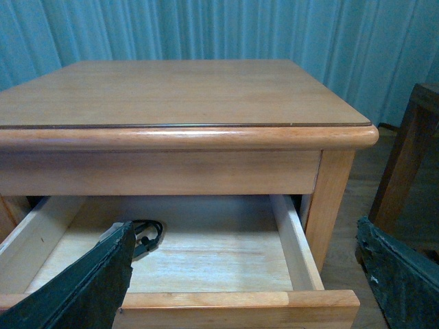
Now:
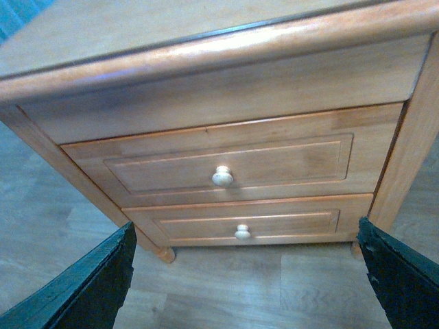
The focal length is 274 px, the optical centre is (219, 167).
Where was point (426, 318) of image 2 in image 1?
on the gripper
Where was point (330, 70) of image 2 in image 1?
[257, 165]
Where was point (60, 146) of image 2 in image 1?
[4, 198]
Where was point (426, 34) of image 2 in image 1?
[318, 150]
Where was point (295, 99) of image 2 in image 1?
[231, 182]
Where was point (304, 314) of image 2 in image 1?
out of view
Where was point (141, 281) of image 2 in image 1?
out of view
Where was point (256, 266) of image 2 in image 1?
out of view
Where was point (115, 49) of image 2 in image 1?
[94, 123]
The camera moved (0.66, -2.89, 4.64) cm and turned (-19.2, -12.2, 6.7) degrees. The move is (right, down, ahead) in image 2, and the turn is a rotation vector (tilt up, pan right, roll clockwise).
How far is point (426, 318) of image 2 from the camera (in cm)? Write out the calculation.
Match in image 1: it moves with the camera, so can't triangulate
Estimated depth: about 7.1 cm
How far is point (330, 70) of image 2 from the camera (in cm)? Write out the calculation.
Match in image 1: (257, 165)
Lens distortion: small
Corrected for the turn = (257, 165) rotated by (19.2, 12.2, -6.7) degrees = (318, 57)
Shift in y = 57 - 70 = -13 px
Pixels from centre = 57 - 167 = -110 px
Depth = (focal length * move down - pixels from centre * move ahead) / shift = (274 * (-2.89) - (-110) * 4.64) / (-13) = (-791.86 - (-510.4)) / (-13) = -281.46 / (-13) = 21.7 cm
